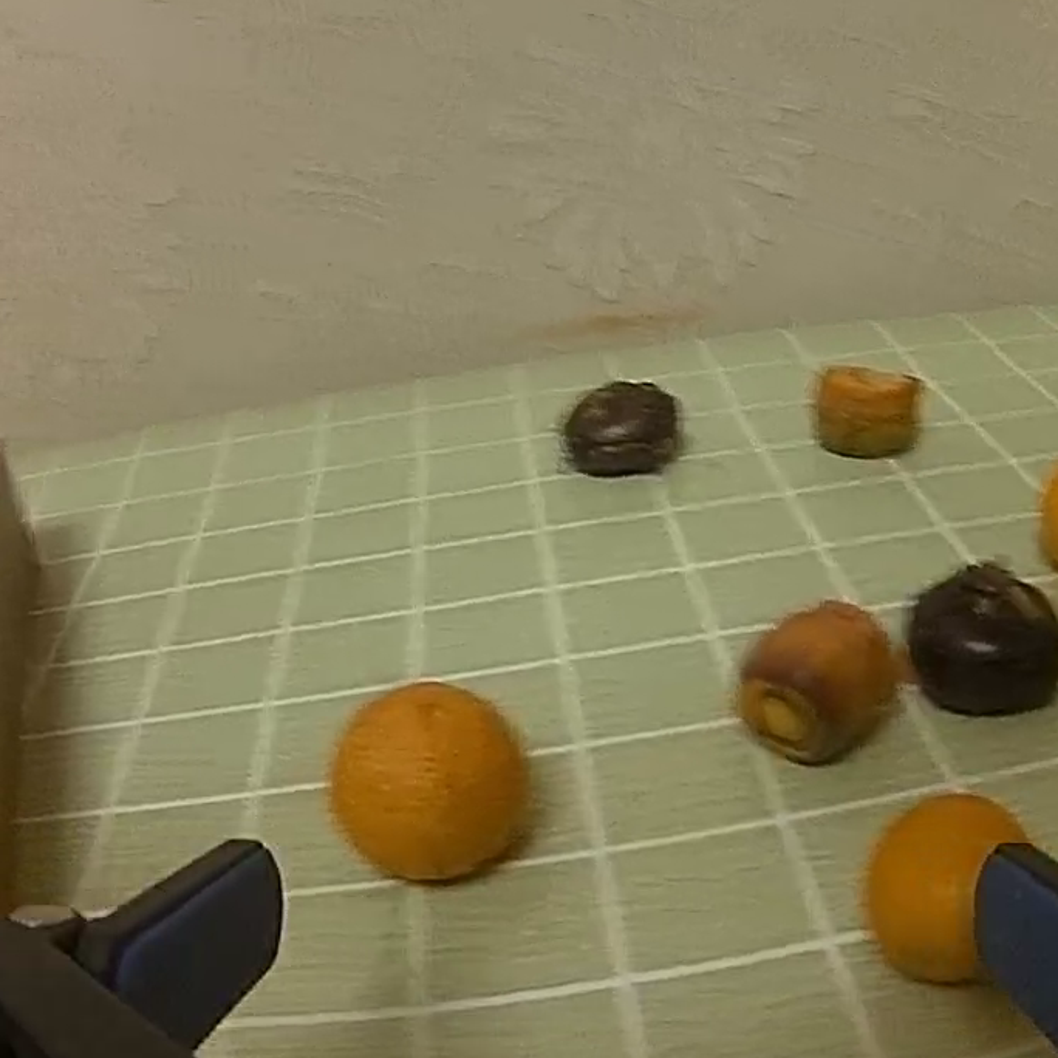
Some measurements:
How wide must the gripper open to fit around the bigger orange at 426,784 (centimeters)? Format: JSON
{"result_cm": 3.8}
